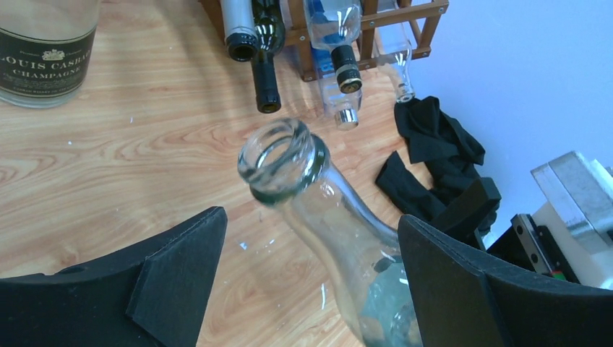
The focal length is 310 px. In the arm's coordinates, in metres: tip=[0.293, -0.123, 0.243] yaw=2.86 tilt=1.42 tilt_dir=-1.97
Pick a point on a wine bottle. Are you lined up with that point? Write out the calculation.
Wine bottle: pixel (239, 25)
Going straight down, the gripper lands at: (170, 282)
Offset right in the picture ≈ -0.032 m (measured parallel to the ground, though from here the point appears right of the landing spot)
Offset up in the picture ≈ 0.190 m
Picture right, in the arm's axes = (cos(yaw), sin(yaw)) = (cos(2.86), sin(2.86)) = (-0.961, 0.278)
Picture up, in the arm's axes = (-sin(yaw), cos(yaw)) = (-0.278, -0.961)
Move = offset right × picture right + offset up × picture up = -0.032 × (-0.961, 0.278) + 0.190 × (-0.278, -0.961) = (-0.022, -0.191) m
Target = tip + move = (0.293, -0.123) + (-0.022, -0.191) = (0.271, -0.314) m
Length of the move = √((-0.022)² + (-0.191)²) = 0.192 m
Lined up (within 0.02 m)? 0.192 ≥ 0.02, so no
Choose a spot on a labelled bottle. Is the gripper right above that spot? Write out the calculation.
Labelled bottle: pixel (48, 27)
Going straight down, the gripper lands at: (170, 282)
Offset right in the picture ≈ -0.149 m
Offset up in the picture ≈ 0.135 m
Picture right, in the arm's axes = (cos(yaw), sin(yaw)) = (cos(2.86), sin(2.86)) = (-0.961, 0.278)
Picture up, in the arm's axes = (-sin(yaw), cos(yaw)) = (-0.278, -0.961)
Move = offset right × picture right + offset up × picture up = -0.149 × (-0.961, 0.278) + 0.135 × (-0.278, -0.961) = (0.106, -0.171) m
Target = tip + move = (0.293, -0.123) + (0.106, -0.171) = (0.399, -0.294) m
Length of the move = √(0.106² + (-0.171)²) = 0.201 m
Lined up (within 0.02 m)? 0.201 ≥ 0.02, so no
